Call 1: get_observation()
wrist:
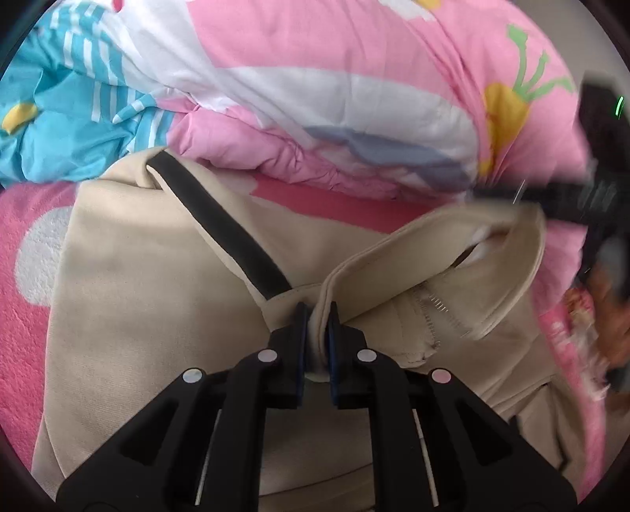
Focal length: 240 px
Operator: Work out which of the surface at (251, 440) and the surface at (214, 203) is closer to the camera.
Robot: the surface at (251, 440)
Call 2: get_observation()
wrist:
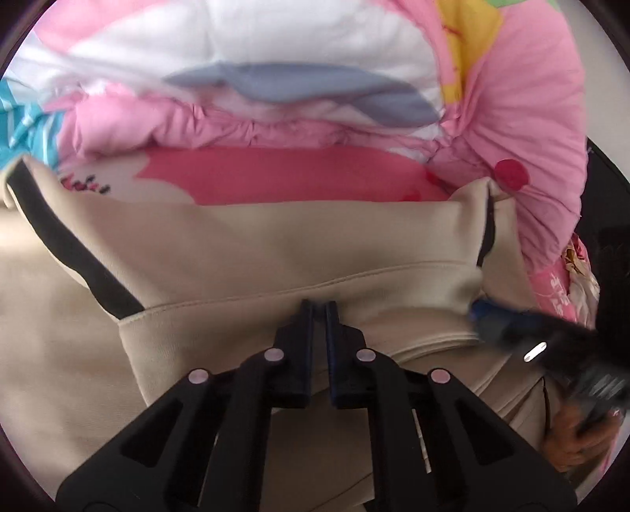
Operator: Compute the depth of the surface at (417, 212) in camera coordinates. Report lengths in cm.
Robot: 13.3cm
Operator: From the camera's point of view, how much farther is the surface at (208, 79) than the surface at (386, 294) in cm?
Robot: 2.1cm
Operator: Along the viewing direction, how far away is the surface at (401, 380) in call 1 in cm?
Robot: 6.4cm
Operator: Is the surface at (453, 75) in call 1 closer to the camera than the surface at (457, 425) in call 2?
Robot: no
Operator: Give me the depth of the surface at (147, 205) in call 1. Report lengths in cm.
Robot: 12.0cm
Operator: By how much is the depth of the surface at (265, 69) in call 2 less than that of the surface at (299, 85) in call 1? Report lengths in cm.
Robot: 4.2cm
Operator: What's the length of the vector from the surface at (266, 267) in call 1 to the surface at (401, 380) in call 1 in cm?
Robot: 7.8cm
